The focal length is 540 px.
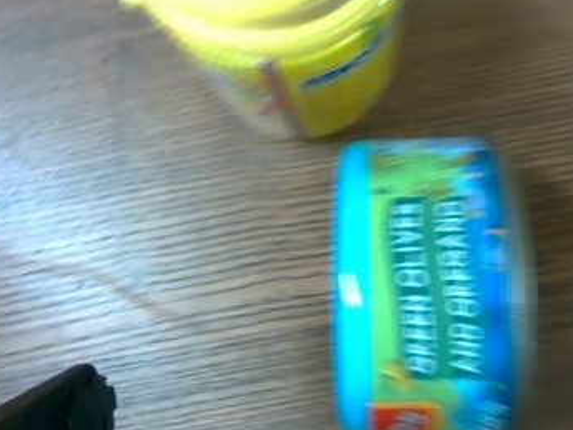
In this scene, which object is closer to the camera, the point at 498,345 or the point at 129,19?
the point at 498,345

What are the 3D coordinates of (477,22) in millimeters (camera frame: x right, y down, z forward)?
(65, -66, 175)

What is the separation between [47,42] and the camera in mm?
196

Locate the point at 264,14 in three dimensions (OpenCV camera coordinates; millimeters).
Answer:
(-4, -34, 92)

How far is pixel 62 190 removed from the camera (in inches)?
7.47

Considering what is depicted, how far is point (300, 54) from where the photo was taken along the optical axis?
10.4cm

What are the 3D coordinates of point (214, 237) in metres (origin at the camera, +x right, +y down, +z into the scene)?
(-0.022, 0.007, 0.181)

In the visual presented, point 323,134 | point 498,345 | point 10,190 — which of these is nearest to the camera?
point 498,345

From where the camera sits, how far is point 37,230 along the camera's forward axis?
190mm

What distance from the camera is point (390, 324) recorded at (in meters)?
0.099

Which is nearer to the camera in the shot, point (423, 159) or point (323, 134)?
point (423, 159)

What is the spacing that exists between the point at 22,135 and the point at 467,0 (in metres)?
0.156

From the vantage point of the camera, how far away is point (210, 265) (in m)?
0.180

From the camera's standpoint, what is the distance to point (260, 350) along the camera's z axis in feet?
0.575

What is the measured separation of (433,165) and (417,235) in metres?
0.018

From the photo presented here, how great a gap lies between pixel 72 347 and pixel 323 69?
0.125 metres

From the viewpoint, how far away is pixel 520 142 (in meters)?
0.169

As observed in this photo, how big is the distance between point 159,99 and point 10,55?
0.053 meters

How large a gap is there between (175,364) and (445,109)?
0.120m

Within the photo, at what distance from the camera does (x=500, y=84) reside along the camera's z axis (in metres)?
0.172

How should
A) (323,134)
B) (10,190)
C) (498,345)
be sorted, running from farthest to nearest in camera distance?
1. (10,190)
2. (323,134)
3. (498,345)

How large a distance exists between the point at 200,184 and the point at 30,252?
5.8 centimetres

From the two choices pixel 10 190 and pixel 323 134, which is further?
pixel 10 190
